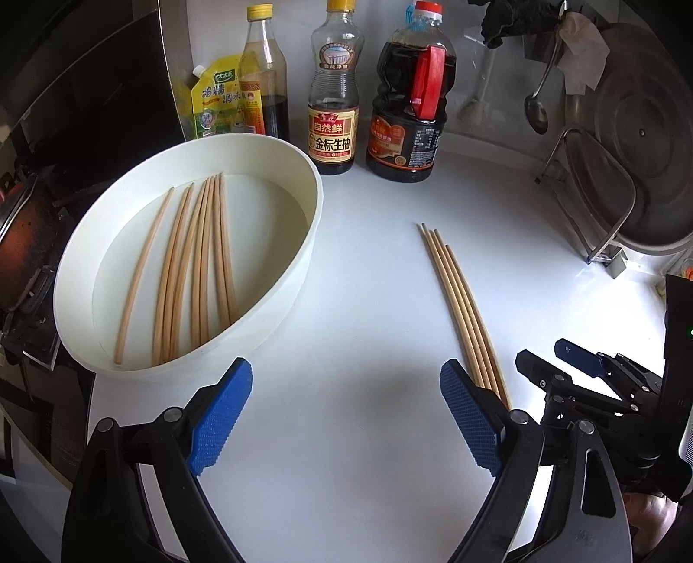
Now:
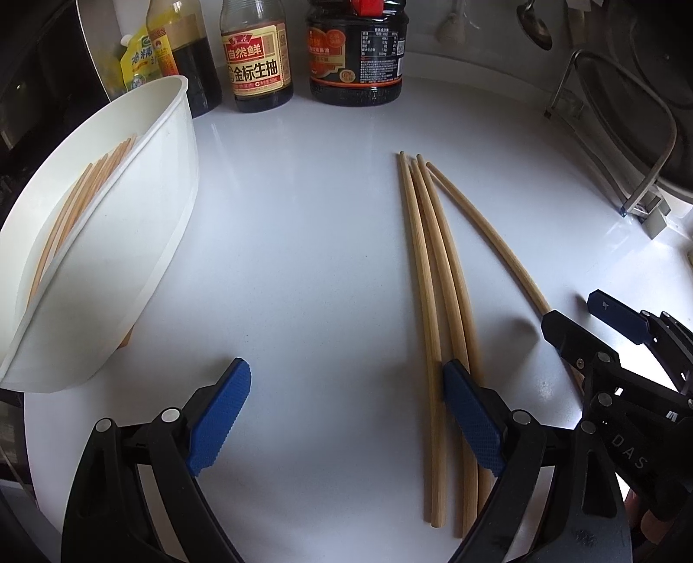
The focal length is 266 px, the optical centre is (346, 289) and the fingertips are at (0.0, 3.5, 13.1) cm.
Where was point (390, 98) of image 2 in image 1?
[424, 177]
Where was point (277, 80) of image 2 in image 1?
[347, 154]
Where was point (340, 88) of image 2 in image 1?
[390, 167]
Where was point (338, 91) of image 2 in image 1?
[388, 168]
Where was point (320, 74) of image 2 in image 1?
[379, 154]
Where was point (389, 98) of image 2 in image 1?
[423, 178]
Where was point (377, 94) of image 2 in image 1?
[415, 174]
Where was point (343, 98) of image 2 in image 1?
[391, 174]
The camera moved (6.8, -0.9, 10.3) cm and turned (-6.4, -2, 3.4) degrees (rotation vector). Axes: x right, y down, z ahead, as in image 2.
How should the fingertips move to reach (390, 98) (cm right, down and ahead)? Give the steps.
Same point in image 1: (424, 177)
Lens distortion: large, but it mostly cancels out here
Without the rotation = (424, 177) rotated by (6.4, 2, -3.4) degrees = (431, 134)
Shift in x = 431 − 390 = 41 px
Pixels from centre = 431 − 346 = 85 px
Depth = (focal length × move right − pixels from centre × move ahead) ÷ shift = (266 × 6.8 − 85 × 10.3) ÷ 41 = (1808.8 − 875.5) ÷ 41 = 933.3 ÷ 41 = 22.8 cm
Right of the camera ≈ 4.7 cm
Down from the camera ≈ -20.5 cm
Offset = (right, down, depth) − fingertips = (4.7, -20.5, 22.8) − (0.0, 3.5, 13.1) = (4.7, -24.0, 9.7) cm
Would the fingertips close on that exact spot? no
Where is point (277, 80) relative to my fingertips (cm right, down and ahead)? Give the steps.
Same point in image 1: (347, 154)
Lens distortion: too large to triangulate
Depth ≈ 19.7 cm
Right of the camera ≈ -6.9 cm
Down from the camera ≈ -20.7 cm
Offset = (right, down, depth) − fingertips = (-6.9, -20.7, 19.7) − (0.0, 3.5, 13.1) = (-6.9, -24.2, 6.6) cm
Would the fingertips close on that exact spot? no
